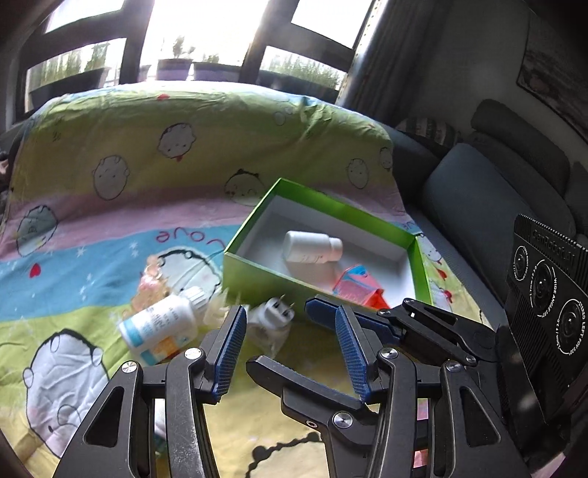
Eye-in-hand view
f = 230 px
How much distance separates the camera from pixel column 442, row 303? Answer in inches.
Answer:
15.2 inches.
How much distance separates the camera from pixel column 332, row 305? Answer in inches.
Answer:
5.0 inches.
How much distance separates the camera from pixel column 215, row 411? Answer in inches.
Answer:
6.7 inches.
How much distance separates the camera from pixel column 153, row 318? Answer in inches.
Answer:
6.8 inches.
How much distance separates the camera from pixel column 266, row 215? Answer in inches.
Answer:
15.1 inches.
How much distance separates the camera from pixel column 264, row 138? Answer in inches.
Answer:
17.4 inches.
